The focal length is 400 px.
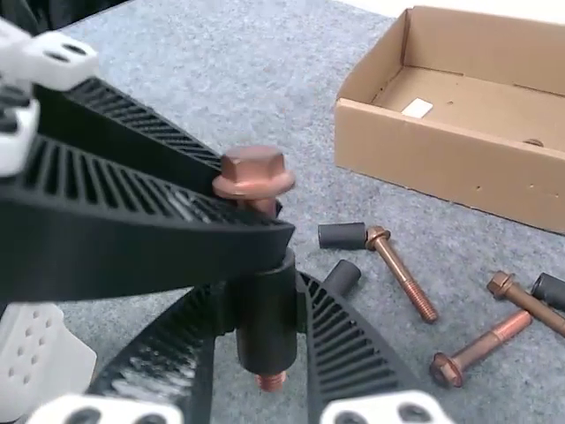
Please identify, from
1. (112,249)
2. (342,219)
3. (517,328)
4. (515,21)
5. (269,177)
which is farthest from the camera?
(515,21)

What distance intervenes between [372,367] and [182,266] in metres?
0.05

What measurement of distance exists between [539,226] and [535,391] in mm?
120

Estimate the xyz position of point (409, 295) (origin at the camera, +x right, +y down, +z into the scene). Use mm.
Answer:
(78, 55, 264)

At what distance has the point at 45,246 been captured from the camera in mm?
64

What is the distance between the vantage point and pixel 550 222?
0.932 ft

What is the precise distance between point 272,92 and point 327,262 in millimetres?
226

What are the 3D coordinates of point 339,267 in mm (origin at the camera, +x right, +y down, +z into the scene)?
(33, 37, 270)

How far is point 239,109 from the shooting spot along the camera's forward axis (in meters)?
0.42

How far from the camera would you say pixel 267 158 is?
0.10m

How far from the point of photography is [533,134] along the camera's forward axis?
0.36 metres

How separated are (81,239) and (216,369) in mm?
202

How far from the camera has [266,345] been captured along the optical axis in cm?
11.9

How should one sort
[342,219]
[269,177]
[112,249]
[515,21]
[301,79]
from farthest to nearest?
[301,79] > [515,21] > [342,219] > [269,177] > [112,249]

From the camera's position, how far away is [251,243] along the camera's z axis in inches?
3.79

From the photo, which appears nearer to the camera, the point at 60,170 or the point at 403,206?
the point at 60,170

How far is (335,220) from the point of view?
0.32 metres

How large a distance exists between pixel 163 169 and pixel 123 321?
0.651 ft

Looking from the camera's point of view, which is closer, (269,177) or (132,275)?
(132,275)

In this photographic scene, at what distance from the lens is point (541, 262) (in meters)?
0.28

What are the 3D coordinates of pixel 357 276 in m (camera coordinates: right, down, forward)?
(0.044, 0.043, 0.268)

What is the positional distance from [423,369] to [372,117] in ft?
0.57

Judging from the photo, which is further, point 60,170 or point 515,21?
point 515,21
